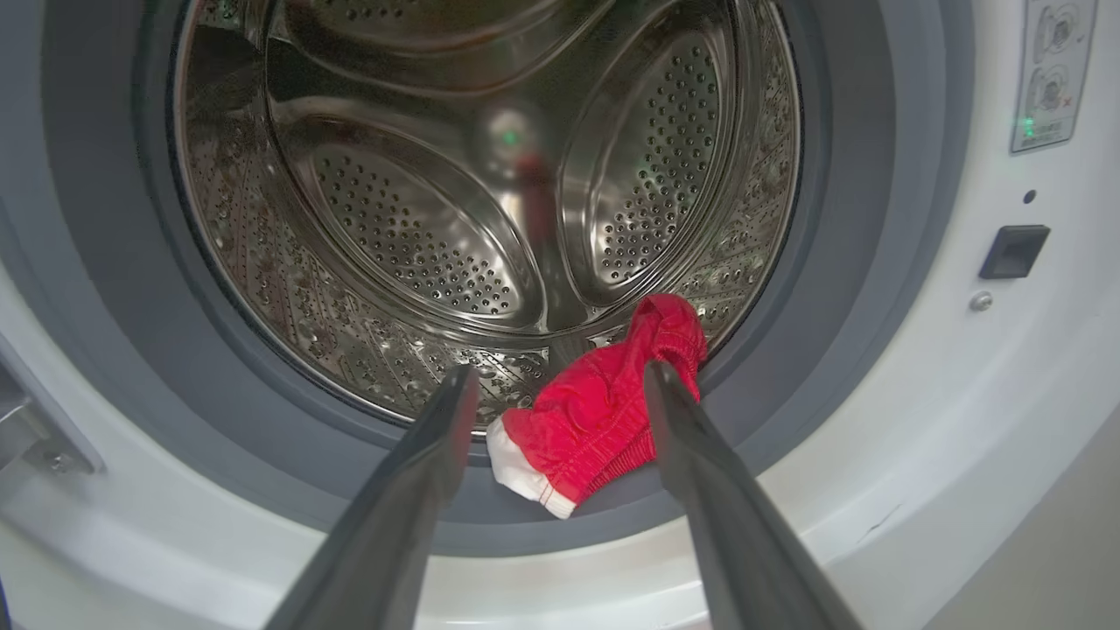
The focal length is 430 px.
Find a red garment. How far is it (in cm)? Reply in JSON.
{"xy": [594, 420], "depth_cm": 25.6}
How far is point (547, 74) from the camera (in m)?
0.420
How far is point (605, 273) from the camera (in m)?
0.562
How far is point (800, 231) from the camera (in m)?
0.216
